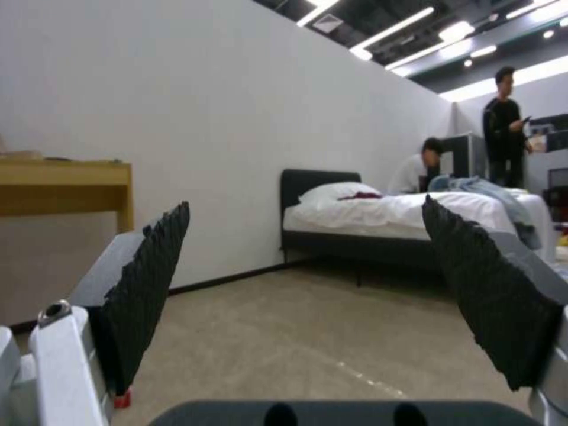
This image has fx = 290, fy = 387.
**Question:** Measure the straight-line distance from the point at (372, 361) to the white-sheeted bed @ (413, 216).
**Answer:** 1.01 m

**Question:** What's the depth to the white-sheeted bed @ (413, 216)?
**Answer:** 2.03 m

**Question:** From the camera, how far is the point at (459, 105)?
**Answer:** 6.00 m

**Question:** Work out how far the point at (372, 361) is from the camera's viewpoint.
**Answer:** 1.30 m

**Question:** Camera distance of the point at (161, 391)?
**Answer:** 1.16 m

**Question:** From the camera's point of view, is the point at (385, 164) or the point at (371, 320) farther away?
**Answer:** the point at (385, 164)

